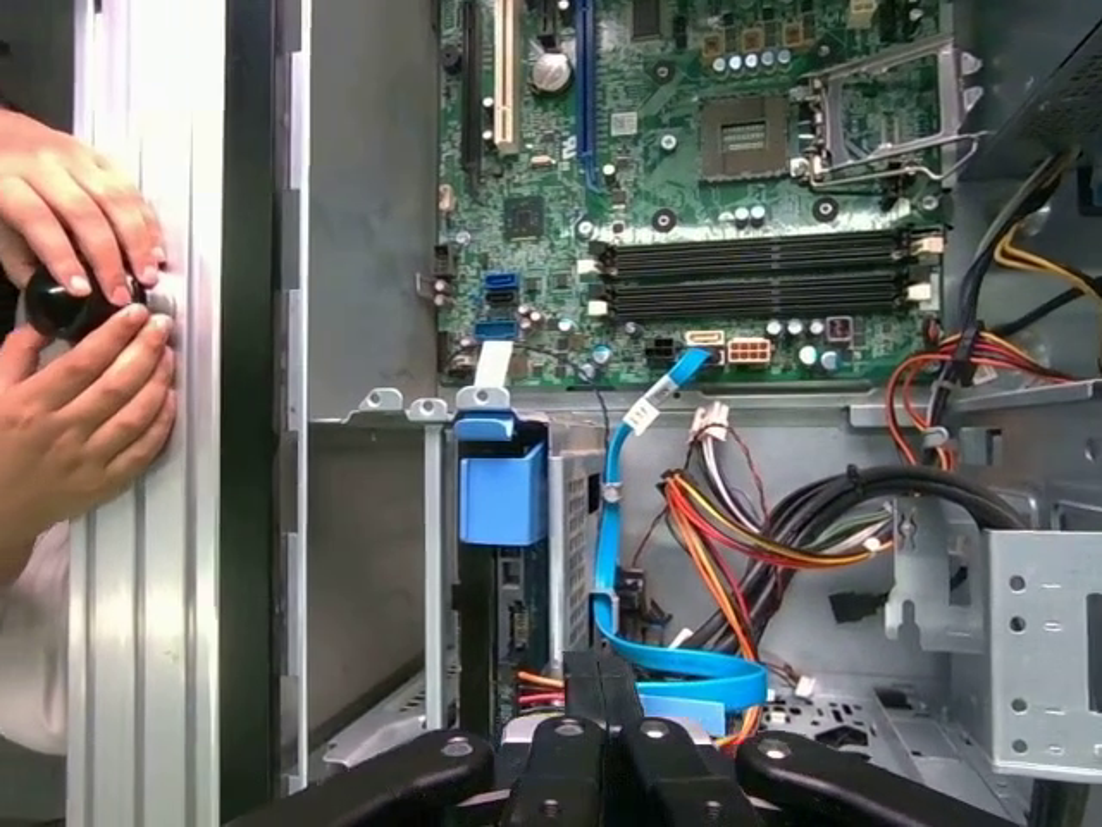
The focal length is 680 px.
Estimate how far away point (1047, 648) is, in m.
0.165
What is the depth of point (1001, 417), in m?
0.244
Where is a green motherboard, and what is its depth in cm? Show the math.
Location: (741, 173)
Edge pixels: (439, 193), (944, 193)
Apparent span = 944 - 439 = 505 px
Real span ~ 24.2 cm
Depth = focal length * real span / apparent span = 680 * 24.2 / 505 = 32.6 cm
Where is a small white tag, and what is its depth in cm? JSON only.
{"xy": [646, 412], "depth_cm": 28.5}
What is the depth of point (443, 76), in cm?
36.6
